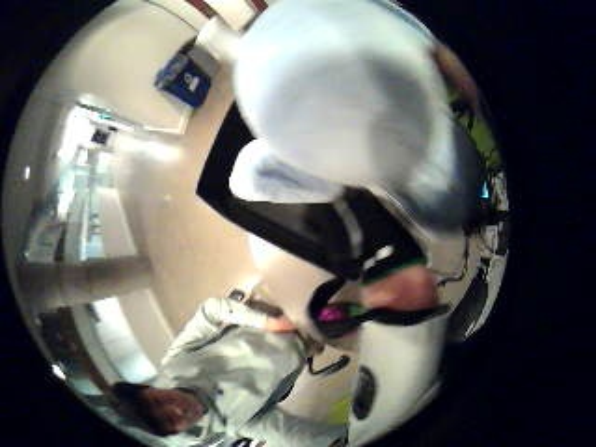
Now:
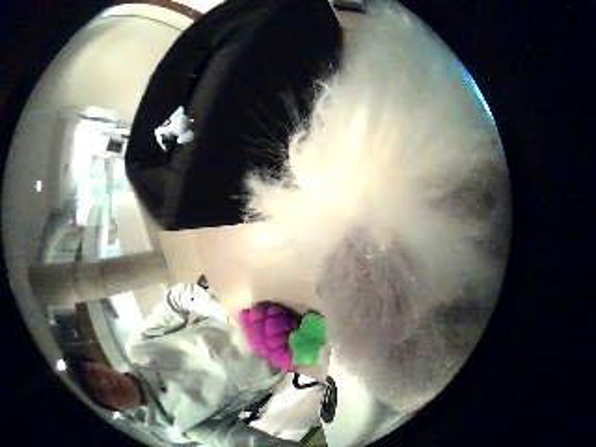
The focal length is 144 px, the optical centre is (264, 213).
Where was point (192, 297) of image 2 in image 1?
[231, 310]
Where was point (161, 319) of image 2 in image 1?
[197, 332]
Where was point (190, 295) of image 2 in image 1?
[229, 308]
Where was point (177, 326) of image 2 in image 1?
[214, 336]
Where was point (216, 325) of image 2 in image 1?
[248, 330]
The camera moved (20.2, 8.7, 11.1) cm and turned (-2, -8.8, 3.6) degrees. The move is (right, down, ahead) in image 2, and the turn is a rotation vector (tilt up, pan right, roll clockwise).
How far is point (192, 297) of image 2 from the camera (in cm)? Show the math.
Same point in image 1: (231, 310)
Lens distortion: too large to triangulate
Depth by eye ≈ 41.6 cm
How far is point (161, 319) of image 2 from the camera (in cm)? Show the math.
Same point in image 1: (197, 332)
Lens distortion: too large to triangulate
Depth by eye ≈ 35.4 cm
